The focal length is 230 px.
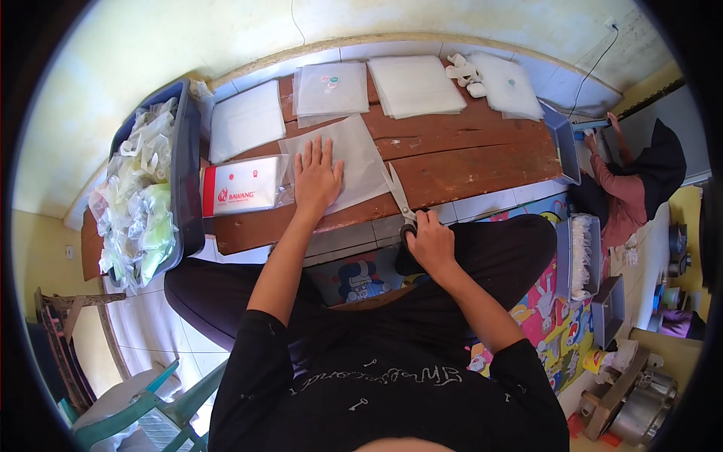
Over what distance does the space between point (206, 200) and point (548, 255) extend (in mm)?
795

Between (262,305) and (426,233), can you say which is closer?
(262,305)

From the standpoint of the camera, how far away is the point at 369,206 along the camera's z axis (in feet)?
1.561

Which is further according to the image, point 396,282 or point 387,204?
point 396,282

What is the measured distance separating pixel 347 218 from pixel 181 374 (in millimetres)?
1171

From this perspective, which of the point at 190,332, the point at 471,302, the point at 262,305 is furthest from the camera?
the point at 190,332

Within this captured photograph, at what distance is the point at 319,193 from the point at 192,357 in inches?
38.55

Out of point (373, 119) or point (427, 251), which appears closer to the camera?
point (427, 251)

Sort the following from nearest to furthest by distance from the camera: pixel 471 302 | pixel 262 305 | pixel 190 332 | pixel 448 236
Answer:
pixel 262 305
pixel 471 302
pixel 448 236
pixel 190 332

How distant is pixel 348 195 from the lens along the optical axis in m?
0.475

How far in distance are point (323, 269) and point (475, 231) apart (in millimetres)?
484

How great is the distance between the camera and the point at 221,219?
461 millimetres

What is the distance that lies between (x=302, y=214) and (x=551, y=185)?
1090 millimetres

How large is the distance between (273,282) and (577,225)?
110.9 cm

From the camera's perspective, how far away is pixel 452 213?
78.7 centimetres

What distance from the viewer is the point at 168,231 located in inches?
12.02

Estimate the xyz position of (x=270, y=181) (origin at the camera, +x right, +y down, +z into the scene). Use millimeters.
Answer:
(-205, -116, 464)

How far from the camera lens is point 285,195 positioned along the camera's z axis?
453 millimetres

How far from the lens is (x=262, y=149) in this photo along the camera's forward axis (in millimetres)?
473

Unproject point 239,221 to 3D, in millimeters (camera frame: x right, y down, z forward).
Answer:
(-278, -31, 459)

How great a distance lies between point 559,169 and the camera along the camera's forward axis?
50.0cm

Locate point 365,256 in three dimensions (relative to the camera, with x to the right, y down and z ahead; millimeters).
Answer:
(3, 69, 758)

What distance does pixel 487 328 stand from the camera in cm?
34.7
